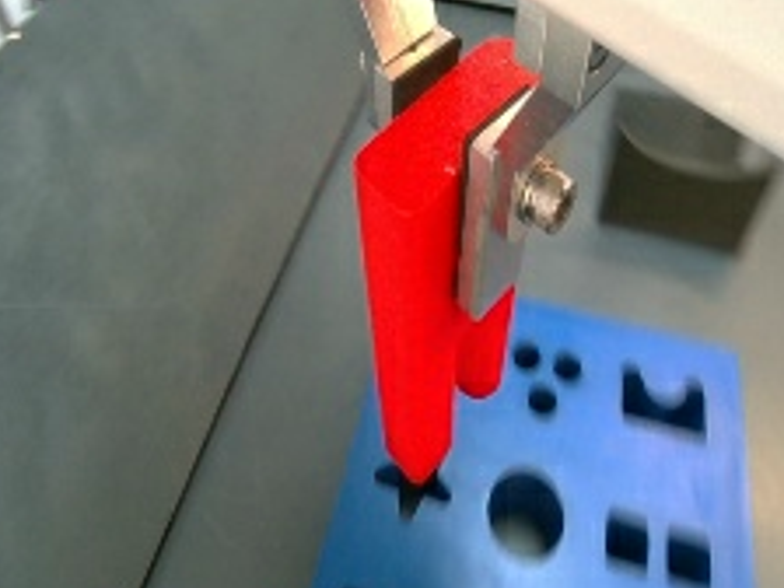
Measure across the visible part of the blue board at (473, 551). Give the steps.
True span ~ 23.2 cm
Edge pixels: (323, 551), (750, 551)
Span in the image = 750 - 323 = 427 px
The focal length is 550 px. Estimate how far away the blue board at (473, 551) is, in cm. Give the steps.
Depth = focal length * true span / span in the image = 550 * 23.2 / 427 = 29.9 cm
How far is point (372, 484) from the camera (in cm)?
32.0
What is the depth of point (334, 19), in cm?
54.9
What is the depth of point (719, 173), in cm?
41.6
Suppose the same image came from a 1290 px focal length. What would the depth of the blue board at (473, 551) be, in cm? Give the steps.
Depth = focal length * true span / span in the image = 1290 * 23.2 / 427 = 70.1 cm
